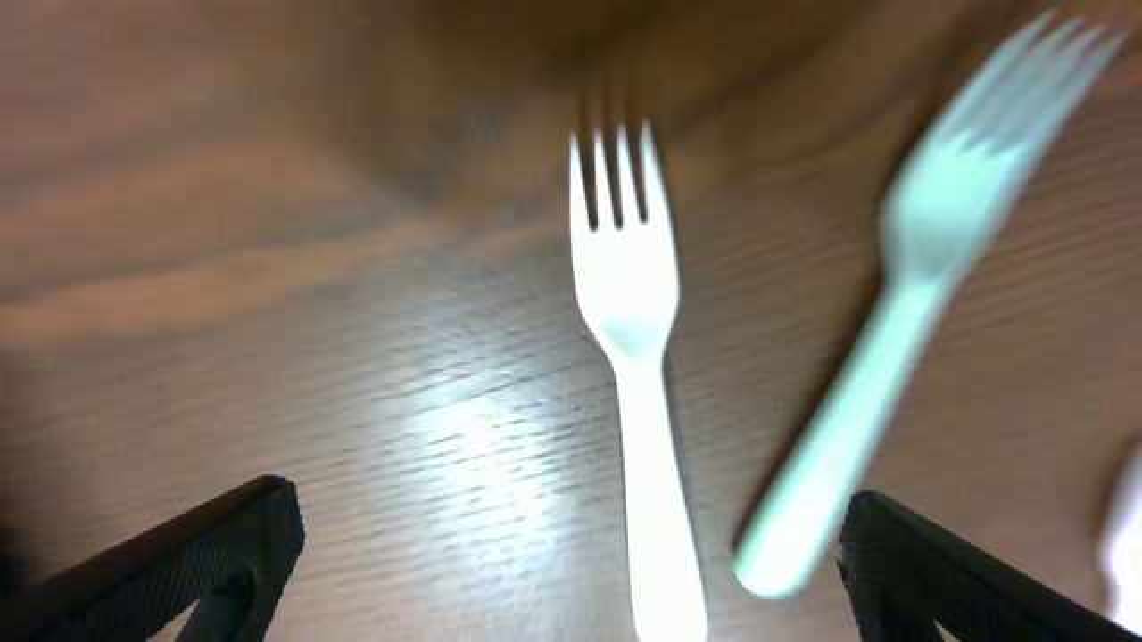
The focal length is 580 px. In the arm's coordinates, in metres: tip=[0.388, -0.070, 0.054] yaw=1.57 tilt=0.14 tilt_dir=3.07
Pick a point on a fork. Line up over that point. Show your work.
Fork: at (957, 186)
Going straight down, the gripper lands at: (563, 376)
Gap right in the picture ≈ 0.092 m
Gap up in the picture ≈ 0.053 m
Picture right, in the arm's axes = (cos(yaw), sin(yaw)) = (cos(1.57), sin(1.57)) = (0.001, 1.000)
Picture up, in the arm's axes = (-sin(yaw), cos(yaw)) = (-1.000, 0.001)
Move = gap right × picture right + gap up × picture up = 0.092 × (0.001, 1.000) + 0.053 × (-1.000, 0.001) = (-0.053, 0.092) m
Goal = tip + move = (0.388, -0.070) + (-0.053, 0.092) = (0.335, 0.022) m
Distance to move = √((-0.053)² + 0.092²) = 0.106 m
Already lined up (within 0.02 m)? 0.106 ≥ 0.02, so no
